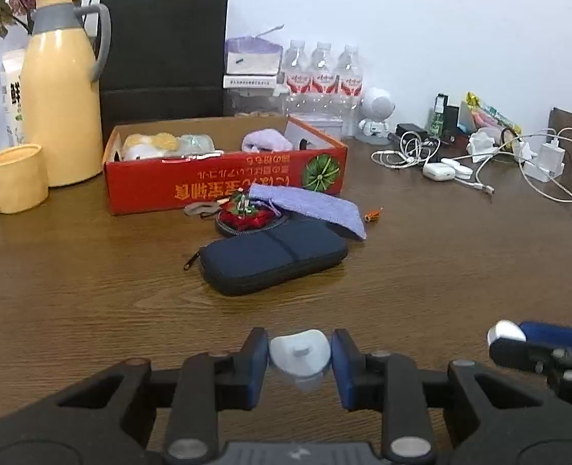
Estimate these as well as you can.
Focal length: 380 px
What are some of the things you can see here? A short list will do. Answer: Pitcher, red box, dark zippered case, purple cloth, water bottles, white cables
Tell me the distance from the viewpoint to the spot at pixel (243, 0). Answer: 699 millimeters
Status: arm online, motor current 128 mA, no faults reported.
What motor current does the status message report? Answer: 128 mA
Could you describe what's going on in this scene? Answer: A black gripper reaches over a brown wooden table, with a small white rounded object between its fingers. Further back are a dark zippered case, a purple cloth and an open red box holding soft-looking items. Water bottles, a yellow pitcher and a tangle of white cables and chargers sit toward the rear.
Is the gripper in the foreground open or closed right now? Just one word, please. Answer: Open
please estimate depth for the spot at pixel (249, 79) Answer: 645 millimeters
